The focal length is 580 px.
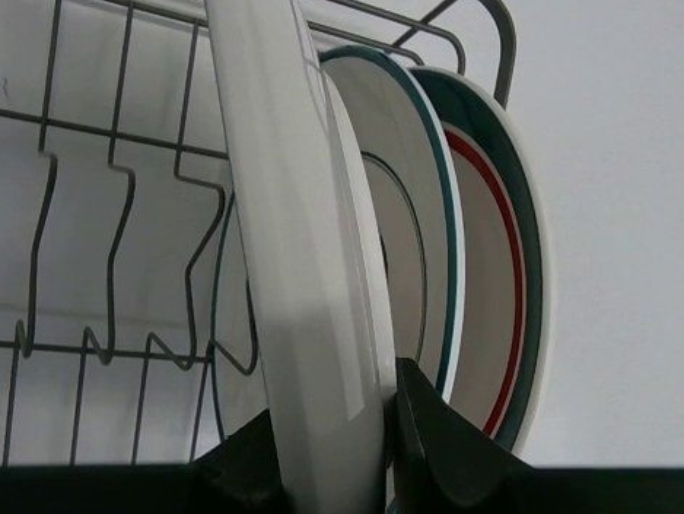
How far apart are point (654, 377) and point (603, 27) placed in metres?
0.260

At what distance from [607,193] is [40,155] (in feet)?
1.145

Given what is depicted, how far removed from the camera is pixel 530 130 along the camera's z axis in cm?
36.8

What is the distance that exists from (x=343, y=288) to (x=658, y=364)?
1.406 feet

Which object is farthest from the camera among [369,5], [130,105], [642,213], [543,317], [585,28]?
[642,213]

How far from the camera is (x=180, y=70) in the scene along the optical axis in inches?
12.09

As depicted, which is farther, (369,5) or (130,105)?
(369,5)

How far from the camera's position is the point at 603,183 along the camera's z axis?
0.389 meters

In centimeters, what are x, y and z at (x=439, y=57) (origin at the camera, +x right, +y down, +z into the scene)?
(5.9, -11.9, 34.5)

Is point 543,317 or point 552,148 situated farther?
point 552,148

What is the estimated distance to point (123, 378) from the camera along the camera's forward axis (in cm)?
32.0

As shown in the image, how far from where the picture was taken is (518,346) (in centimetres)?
15.5

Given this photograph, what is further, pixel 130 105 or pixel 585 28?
pixel 585 28

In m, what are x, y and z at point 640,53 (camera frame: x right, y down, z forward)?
(0.203, -0.138, 0.383)

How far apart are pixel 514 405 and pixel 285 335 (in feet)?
0.322

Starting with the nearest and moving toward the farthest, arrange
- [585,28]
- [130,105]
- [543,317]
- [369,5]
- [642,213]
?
[543,317] < [130,105] < [369,5] < [585,28] < [642,213]

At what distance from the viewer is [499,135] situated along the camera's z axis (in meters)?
0.159

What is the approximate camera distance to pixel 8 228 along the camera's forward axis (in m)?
0.298

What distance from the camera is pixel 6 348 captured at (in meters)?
0.304

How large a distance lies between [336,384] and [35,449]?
298 millimetres

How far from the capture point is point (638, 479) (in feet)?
0.106

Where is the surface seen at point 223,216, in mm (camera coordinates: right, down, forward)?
(-65, -22, 324)

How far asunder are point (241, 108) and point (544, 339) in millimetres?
109
